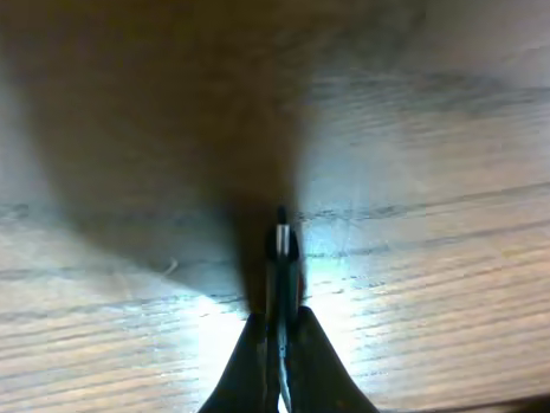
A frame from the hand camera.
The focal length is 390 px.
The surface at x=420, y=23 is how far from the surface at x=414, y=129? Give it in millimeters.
Just about 19 millimeters.
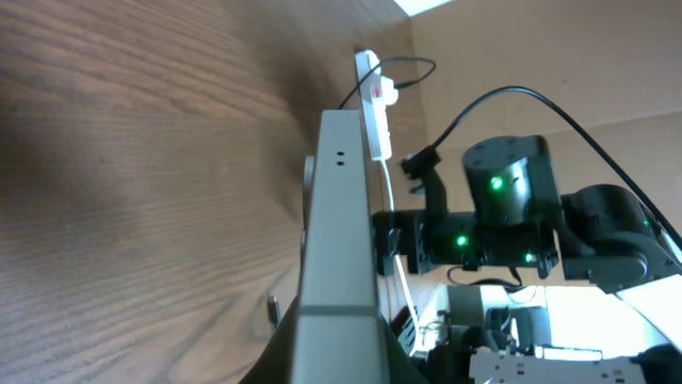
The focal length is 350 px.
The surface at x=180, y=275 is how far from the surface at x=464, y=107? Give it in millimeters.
Just about 911 millimeters.
